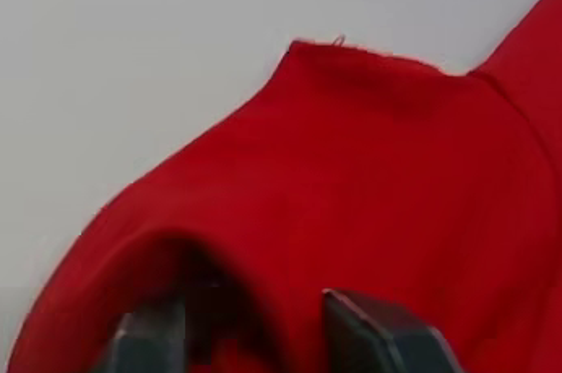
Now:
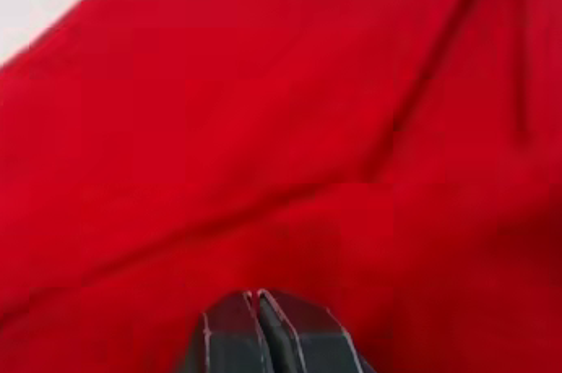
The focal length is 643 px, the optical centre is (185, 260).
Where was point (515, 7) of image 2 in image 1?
out of view
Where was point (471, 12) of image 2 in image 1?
out of view
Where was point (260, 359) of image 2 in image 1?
on the gripper
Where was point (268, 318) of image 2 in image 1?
on the gripper
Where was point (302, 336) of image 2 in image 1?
on the gripper
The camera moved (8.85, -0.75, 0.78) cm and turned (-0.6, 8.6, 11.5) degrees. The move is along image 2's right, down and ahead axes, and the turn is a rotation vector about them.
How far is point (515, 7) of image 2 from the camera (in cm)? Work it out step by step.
In image 1: out of view, so can't triangulate
Depth: about 14.1 cm
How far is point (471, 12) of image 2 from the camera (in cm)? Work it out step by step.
In image 1: out of view, so can't triangulate
Depth: about 14.2 cm
